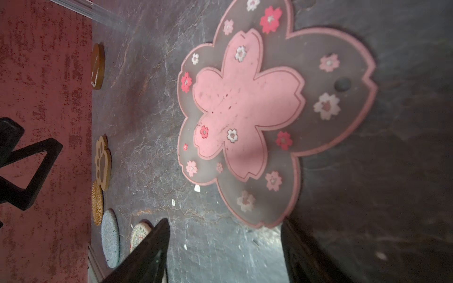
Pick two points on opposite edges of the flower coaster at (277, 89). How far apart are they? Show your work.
Real span ≈ 13.8 cm
Edge pixels: (198, 184), (322, 27)
Span in the image = √((322 - 198)² + (184 - 27)²) = 200 px
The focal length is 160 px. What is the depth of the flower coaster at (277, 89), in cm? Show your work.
Depth = focal length × real span / span in the image = 160 × 13.8 / 200 = 11.0 cm
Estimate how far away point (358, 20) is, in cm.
7.5
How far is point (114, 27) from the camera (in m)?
0.342
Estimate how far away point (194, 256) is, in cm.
15.3
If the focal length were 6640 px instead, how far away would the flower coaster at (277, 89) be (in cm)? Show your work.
Depth = focal length × real span / span in the image = 6640 × 13.8 / 200 = 458.2 cm
